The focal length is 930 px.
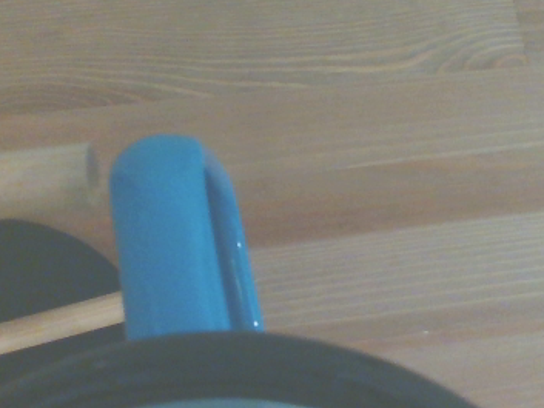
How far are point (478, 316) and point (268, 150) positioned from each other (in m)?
0.133

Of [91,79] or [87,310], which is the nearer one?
[87,310]

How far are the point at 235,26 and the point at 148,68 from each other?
0.051m

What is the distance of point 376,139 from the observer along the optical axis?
0.478 metres

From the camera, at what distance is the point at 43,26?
0.488m

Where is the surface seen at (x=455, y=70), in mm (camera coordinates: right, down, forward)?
(98, -72, 491)

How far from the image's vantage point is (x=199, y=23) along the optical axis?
0.492 metres

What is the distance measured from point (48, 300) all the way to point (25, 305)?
10 mm

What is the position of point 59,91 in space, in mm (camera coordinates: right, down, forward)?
(-107, -57, 478)

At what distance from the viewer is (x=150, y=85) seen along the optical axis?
481mm

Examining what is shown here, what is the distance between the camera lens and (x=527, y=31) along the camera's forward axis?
0.499 metres

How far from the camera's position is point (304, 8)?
49.7 cm

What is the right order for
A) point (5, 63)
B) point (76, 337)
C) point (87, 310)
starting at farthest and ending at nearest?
point (5, 63)
point (76, 337)
point (87, 310)

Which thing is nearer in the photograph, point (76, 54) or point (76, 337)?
point (76, 337)

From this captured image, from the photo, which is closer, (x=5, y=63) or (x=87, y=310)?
(x=87, y=310)

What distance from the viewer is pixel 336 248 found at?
46.0cm

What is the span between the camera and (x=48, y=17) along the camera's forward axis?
0.490m

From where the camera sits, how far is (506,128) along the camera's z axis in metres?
0.483

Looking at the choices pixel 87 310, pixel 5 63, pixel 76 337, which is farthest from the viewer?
pixel 5 63

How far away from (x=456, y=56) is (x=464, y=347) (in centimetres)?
15.5

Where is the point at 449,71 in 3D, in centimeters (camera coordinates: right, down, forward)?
(9.5, -7.1, 49.1)

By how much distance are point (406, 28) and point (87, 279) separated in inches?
8.31

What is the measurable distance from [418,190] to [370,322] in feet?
0.238
